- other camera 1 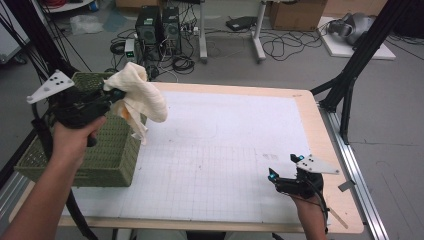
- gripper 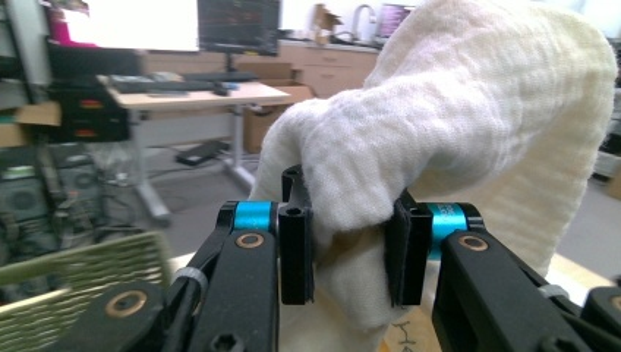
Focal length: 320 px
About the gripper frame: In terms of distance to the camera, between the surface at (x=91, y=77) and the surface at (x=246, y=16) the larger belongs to the surface at (x=91, y=77).
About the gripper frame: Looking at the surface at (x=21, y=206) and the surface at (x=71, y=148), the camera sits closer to the surface at (x=21, y=206).
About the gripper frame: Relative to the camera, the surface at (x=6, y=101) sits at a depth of 2.25 meters.
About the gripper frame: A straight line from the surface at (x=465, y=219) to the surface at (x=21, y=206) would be 1.66 meters long.
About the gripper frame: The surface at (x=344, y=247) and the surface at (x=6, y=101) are 3.11 meters apart.
